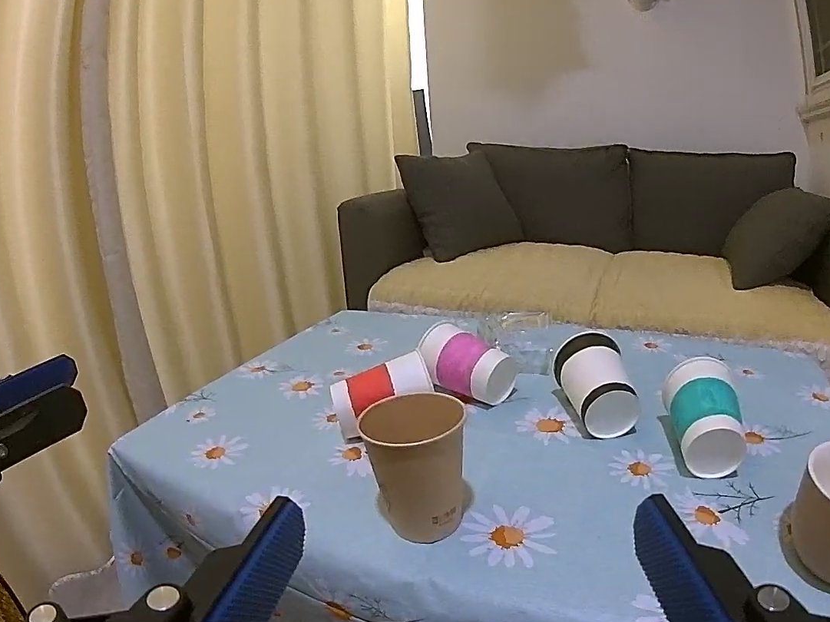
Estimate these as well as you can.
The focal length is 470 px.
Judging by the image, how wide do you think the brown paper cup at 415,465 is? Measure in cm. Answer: About 5.7 cm.
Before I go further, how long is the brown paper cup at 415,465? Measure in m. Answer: That's around 0.106 m.
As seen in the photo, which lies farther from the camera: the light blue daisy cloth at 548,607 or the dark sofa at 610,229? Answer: The dark sofa is deeper.
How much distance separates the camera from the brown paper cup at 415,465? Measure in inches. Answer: It's about 11.1 in away.
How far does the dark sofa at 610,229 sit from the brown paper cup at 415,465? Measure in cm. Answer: I'd say 131.4 cm.
